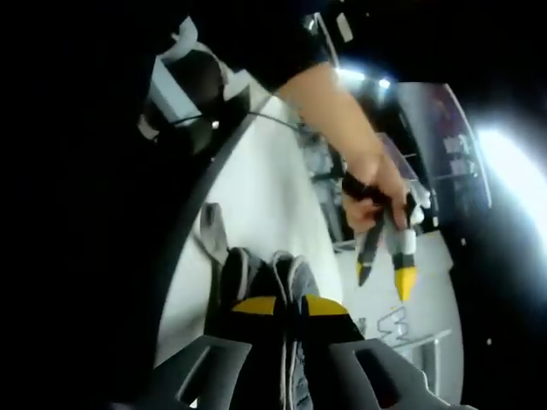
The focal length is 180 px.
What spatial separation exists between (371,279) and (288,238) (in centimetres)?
281.4

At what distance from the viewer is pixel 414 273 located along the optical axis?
0.187m

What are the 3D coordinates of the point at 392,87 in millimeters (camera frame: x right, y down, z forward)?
(468, -550, 540)

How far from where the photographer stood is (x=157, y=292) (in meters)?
0.068

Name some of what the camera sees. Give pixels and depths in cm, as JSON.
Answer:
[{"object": "towel", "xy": [255, 273], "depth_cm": 11.1}]

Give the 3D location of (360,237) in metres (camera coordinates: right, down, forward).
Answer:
(0.132, 0.042, 0.299)

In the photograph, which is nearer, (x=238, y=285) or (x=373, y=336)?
(x=238, y=285)

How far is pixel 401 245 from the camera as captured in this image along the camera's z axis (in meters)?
0.206

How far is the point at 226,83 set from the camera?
16.29 inches

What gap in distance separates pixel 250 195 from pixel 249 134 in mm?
77

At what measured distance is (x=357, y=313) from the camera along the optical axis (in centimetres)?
240.1

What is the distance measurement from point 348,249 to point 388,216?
9.453ft

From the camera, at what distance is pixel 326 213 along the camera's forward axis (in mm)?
2450

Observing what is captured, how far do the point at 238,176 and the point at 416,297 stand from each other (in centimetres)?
326.0

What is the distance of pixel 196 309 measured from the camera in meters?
0.078

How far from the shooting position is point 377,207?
0.256 meters

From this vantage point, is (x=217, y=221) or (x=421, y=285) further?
(x=421, y=285)

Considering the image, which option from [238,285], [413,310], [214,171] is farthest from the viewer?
[413,310]
